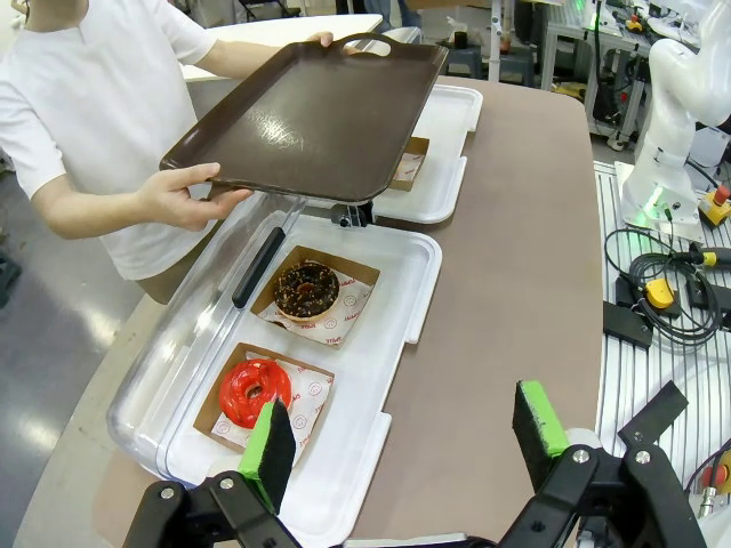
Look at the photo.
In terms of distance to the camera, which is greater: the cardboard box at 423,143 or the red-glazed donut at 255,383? the cardboard box
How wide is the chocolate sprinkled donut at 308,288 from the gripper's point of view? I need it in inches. 3.5 in
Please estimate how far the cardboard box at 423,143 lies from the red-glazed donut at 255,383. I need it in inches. 20.8 in
